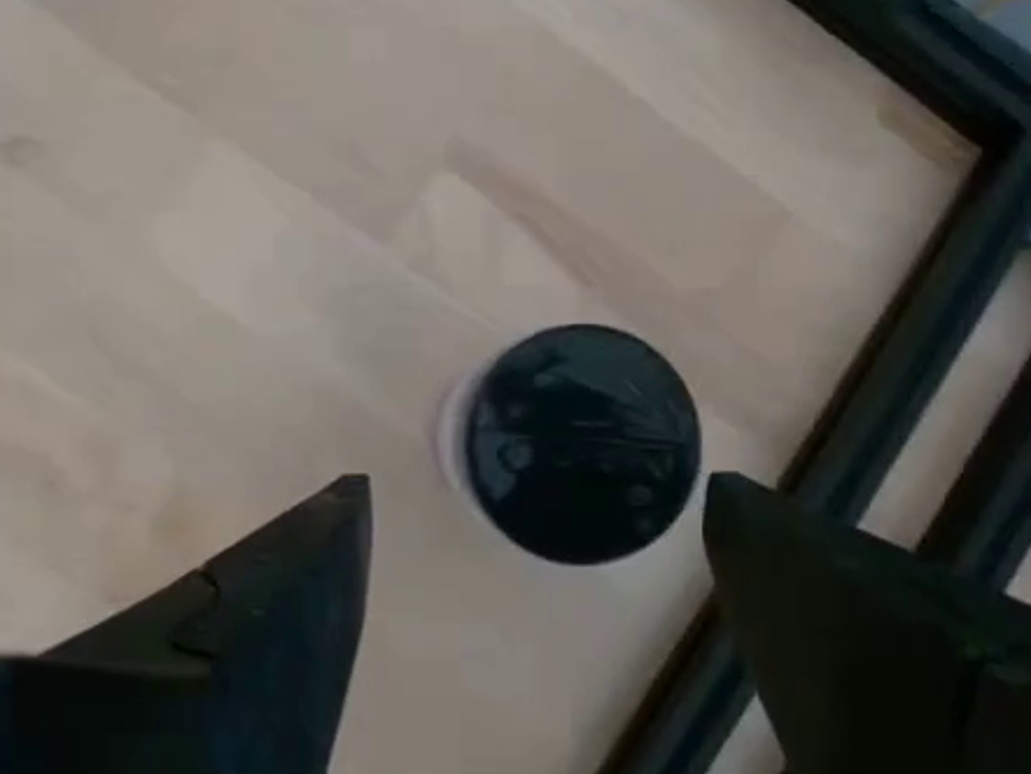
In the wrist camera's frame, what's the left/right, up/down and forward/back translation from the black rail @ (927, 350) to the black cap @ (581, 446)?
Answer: 0.134 m to the left; 0.021 m down; 0.114 m back.
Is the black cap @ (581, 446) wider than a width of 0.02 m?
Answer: Yes.
